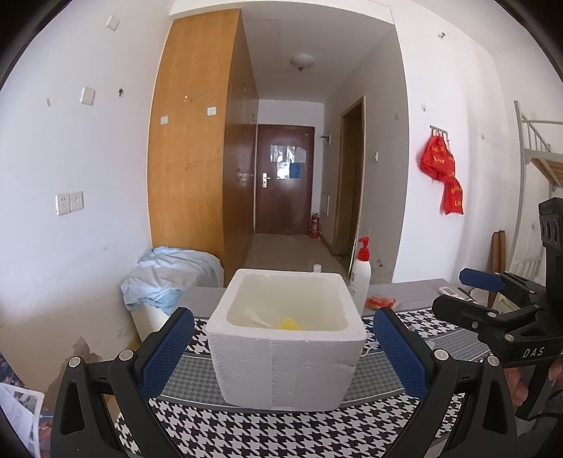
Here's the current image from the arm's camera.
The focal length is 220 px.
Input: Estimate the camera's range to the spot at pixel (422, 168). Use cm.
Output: 123.4 centimeters.
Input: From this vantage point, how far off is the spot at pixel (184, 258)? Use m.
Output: 1.356 meters.
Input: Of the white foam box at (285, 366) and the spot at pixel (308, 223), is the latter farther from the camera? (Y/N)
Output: Y.
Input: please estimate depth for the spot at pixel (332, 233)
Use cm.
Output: 314.2 centimeters.
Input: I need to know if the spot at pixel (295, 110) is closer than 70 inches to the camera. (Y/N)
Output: N.
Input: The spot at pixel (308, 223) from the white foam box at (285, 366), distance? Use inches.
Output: 154.2 inches.
